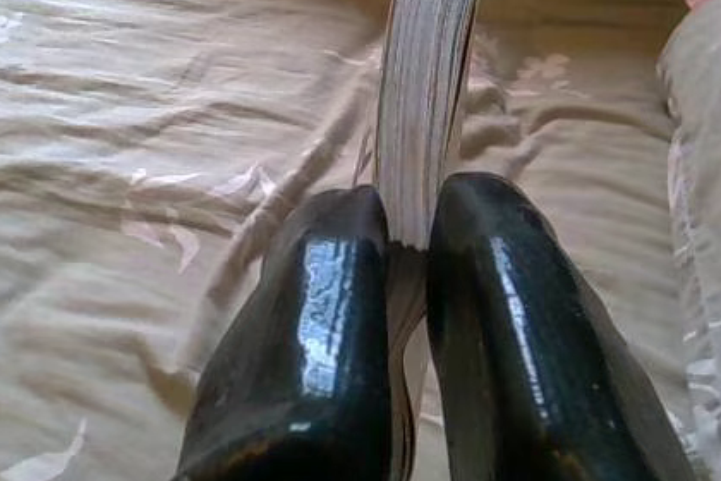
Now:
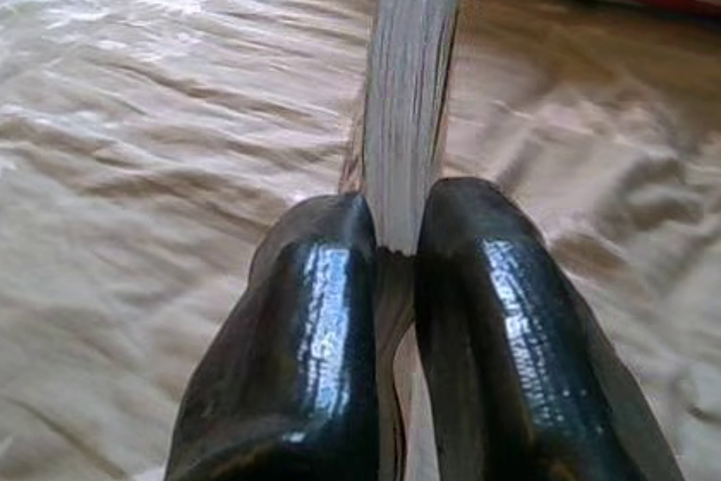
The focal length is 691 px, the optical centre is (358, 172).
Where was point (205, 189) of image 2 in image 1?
[42, 180]
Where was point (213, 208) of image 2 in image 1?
[54, 198]
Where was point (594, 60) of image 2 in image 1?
hidden
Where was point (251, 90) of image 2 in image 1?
[80, 69]
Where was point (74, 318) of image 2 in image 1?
out of view
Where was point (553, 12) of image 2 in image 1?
out of view
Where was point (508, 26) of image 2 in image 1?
out of view
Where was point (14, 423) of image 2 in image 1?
out of view
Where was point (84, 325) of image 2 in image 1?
out of view
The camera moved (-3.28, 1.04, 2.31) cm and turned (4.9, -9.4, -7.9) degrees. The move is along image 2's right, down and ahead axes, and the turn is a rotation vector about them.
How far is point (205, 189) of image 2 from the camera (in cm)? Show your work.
Match in image 1: (42, 180)
Lens distortion: small
With the camera's turn undone = (42, 180) rotated by (-4.9, 9.4, 7.9) degrees = (168, 203)
Disparity in x = 168 - 205 = -37 px
Pixels from centre = 168 - 358 = -190 px
Depth = (focal length * move right - pixels from centre * move ahead) / disparity = (691 * (-3.28) - (-190) * 2.31) / (-37) = (-2266.48 - (-438.9)) / (-37) = -1827.58 / (-37) = 49.4 cm
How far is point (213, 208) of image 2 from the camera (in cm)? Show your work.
Match in image 1: (54, 198)
Lens distortion: small
With the camera's turn undone = (54, 198) rotated by (-4.9, 9.4, 7.9) degrees = (175, 222)
Disparity in x = 175 - 213 = -38 px
Pixels from centre = 175 - 358 = -183 px
Depth = (focal length * move right - pixels from centre * move ahead) / disparity = (691 * (-3.28) - (-183) * 2.31) / (-38) = (-2266.48 - (-422.73)) / (-38) = -1843.75 / (-38) = 48.5 cm
